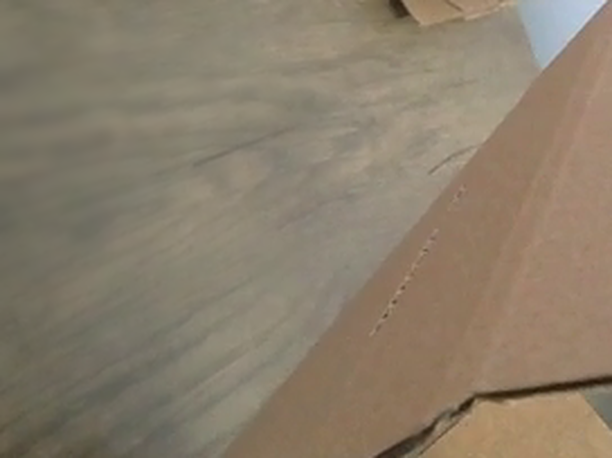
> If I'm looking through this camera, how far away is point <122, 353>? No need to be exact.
31 centimetres
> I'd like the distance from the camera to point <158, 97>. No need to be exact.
36 centimetres
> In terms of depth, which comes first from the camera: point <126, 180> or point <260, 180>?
point <126, 180>
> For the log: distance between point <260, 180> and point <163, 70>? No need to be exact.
7 centimetres
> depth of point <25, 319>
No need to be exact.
29 centimetres
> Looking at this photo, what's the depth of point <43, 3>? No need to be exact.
33 centimetres
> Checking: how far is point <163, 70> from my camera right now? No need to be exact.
37 centimetres
